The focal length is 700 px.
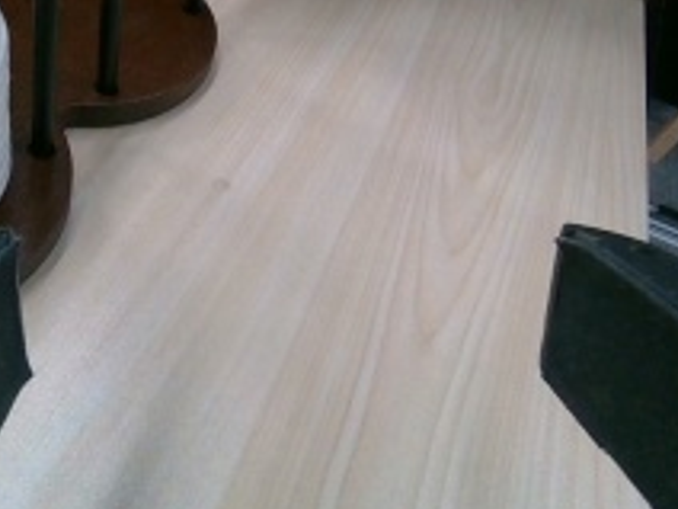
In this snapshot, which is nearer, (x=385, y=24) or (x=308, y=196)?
(x=308, y=196)

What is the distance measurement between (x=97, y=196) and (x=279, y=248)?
0.06 m

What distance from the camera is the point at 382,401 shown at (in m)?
0.20

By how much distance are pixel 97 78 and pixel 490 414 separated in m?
0.16

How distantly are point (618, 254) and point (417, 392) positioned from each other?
0.12 meters

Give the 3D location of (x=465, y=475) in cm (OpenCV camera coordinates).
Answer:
(3.2, 5.8, 19.5)

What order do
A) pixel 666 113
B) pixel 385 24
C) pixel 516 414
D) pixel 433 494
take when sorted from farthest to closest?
1. pixel 666 113
2. pixel 385 24
3. pixel 516 414
4. pixel 433 494

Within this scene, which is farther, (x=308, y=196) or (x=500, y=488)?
(x=308, y=196)

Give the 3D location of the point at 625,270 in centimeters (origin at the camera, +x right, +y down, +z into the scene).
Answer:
(3.3, 0.2, 8.8)

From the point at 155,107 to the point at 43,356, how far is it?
103mm

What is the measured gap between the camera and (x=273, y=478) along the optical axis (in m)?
0.18

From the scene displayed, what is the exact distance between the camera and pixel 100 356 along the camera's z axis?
179 mm

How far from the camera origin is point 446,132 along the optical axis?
29.0cm

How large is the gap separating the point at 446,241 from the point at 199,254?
3.46 inches

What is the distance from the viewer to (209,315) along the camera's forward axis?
0.20 m

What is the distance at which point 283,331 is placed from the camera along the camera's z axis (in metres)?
0.20

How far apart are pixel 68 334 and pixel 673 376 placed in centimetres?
14.6

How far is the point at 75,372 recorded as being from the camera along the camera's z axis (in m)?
0.17

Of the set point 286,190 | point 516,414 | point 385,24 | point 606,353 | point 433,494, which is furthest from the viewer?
point 385,24

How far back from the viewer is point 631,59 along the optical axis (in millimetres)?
379

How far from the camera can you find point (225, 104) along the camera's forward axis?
0.849 ft

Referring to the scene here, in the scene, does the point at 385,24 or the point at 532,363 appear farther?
the point at 385,24

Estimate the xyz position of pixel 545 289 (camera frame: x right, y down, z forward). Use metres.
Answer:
(0.068, 0.011, 0.250)
